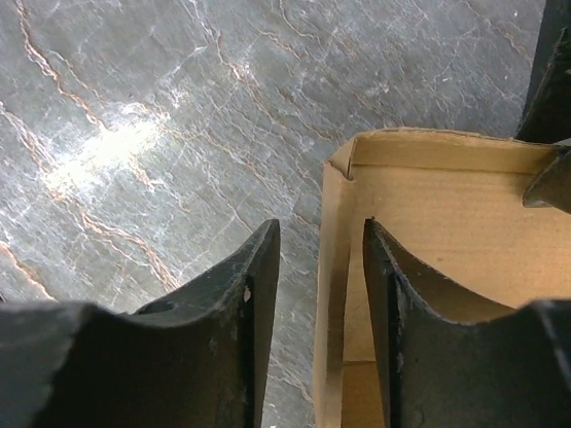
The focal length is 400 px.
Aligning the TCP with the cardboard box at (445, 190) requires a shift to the right.
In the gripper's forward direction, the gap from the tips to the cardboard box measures 2.2 cm.
